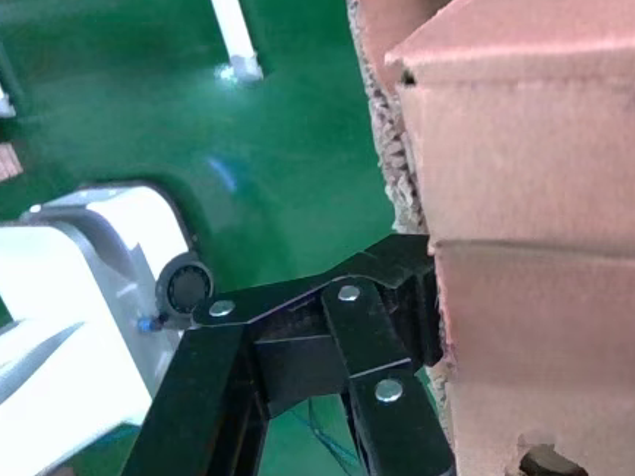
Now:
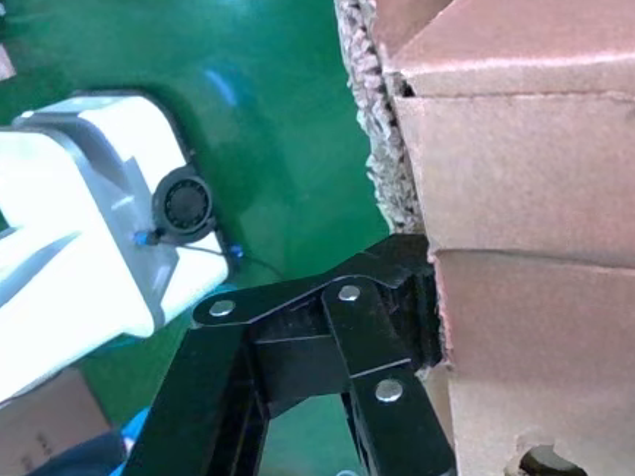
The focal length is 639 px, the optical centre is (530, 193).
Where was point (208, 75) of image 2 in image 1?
[210, 163]
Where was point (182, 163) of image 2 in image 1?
[184, 249]
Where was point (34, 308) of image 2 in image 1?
[37, 400]
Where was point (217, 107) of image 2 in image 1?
[218, 193]
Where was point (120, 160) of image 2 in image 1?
[126, 248]
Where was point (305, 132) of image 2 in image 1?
[304, 213]
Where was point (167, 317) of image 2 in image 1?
hidden
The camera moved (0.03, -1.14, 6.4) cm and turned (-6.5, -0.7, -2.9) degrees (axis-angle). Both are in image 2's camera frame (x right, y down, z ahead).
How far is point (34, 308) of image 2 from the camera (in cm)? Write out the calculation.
In image 1: (37, 400)
Lens distortion: too large to triangulate
Estimated depth ≈ 145.8 cm
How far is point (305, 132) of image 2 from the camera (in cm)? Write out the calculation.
In image 1: (304, 213)
Lens distortion: small
Corrected for the turn = (304, 213) rotated by (6.5, 0.7, 2.9) degrees = (313, 129)
Shift in x = 313 − 305 = 8 px, too small to triangulate
Estimated depth ≈ 157.8 cm
